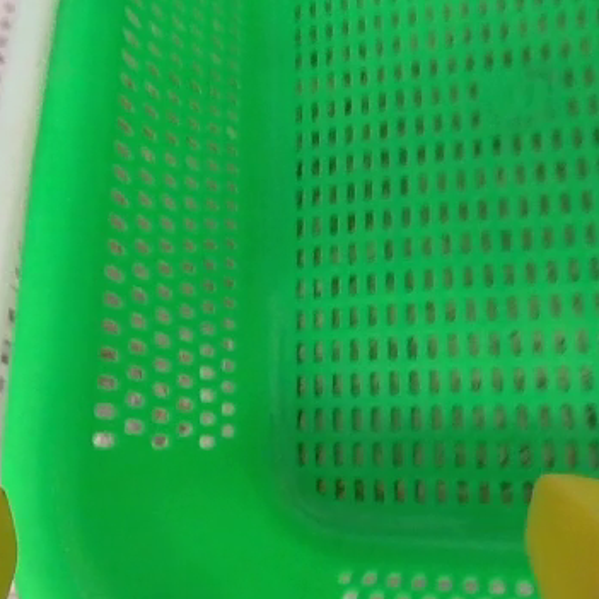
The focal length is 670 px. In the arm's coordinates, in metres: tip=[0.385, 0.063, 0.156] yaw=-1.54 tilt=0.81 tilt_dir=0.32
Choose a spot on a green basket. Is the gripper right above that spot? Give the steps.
Green basket: at (418, 217)
Spot straight below the gripper: (390, 495)
Offset right in the image: about 0.018 m
Offset up in the image: about 0.093 m
Image right, in the arm's axes = (cos(yaw), sin(yaw)) = (cos(-1.54), sin(-1.54)) = (0.031, -1.000)
Image up, in the arm's axes = (-sin(yaw), cos(yaw)) = (1.000, 0.031)
Move = offset right * image right + offset up * image up = 0.018 * (0.031, -1.000) + 0.093 * (1.000, 0.031) = (0.094, -0.015) m
Target = tip + move = (0.385, 0.063) + (0.094, -0.015) = (0.479, 0.048) m
Distance to move = sqrt(0.094^2 + (-0.015)^2) = 0.095 m
Lined up (within 0.02 m)? 0.095 >= 0.02, so no
